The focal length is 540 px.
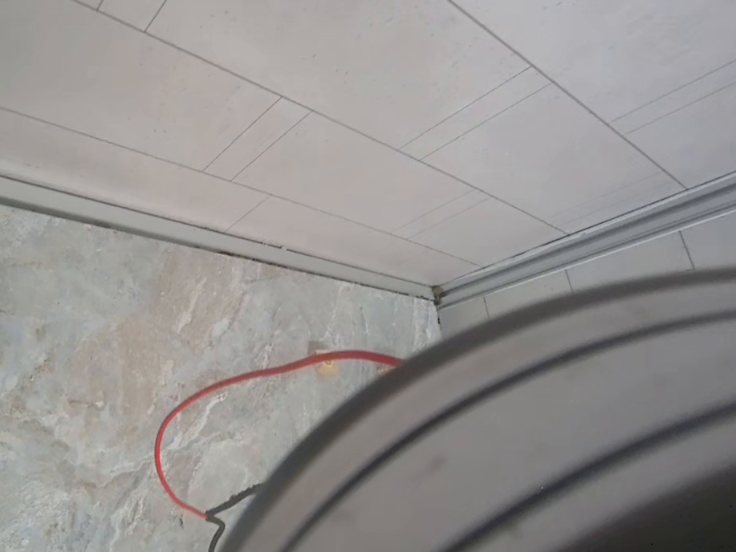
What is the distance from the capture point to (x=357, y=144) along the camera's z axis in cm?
56.8

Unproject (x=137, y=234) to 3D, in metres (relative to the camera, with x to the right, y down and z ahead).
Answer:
(-0.240, -0.041, 0.528)

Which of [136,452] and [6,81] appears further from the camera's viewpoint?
[136,452]

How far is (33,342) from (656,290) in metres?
0.457

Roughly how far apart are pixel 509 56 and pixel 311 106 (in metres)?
0.159

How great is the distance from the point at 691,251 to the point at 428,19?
0.547 m

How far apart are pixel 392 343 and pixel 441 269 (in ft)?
0.554

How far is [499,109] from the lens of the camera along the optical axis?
22.56 inches

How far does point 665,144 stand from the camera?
70.2cm

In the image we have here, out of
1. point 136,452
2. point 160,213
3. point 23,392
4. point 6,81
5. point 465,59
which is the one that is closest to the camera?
point 6,81

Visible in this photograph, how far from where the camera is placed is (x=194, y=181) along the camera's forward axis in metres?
0.549

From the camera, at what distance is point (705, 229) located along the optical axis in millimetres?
835

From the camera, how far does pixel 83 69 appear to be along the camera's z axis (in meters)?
0.373

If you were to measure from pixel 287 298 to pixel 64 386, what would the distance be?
1.035ft

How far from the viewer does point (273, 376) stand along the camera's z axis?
62.0 centimetres

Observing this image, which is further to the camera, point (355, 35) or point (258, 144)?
point (258, 144)

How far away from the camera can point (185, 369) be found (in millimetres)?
525

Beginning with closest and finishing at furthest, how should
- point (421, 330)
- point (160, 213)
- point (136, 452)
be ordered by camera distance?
point (136, 452)
point (160, 213)
point (421, 330)

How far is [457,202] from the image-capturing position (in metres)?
0.739

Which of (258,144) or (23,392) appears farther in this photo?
(258,144)

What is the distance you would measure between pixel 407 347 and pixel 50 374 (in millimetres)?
549

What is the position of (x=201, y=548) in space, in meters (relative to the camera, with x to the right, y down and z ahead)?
(-0.153, 0.241, 0.478)

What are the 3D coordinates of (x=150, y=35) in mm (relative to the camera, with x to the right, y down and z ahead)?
(-156, -164, 367)
